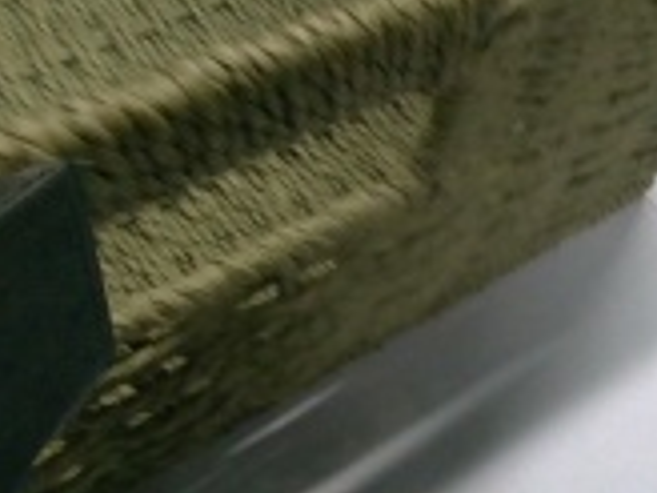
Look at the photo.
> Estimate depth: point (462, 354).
about 19.7 cm
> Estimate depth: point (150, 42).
about 24.6 cm
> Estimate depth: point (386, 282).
about 16.7 cm
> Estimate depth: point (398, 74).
about 11.0 cm
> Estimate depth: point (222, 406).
about 17.0 cm
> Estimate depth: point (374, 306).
about 17.4 cm
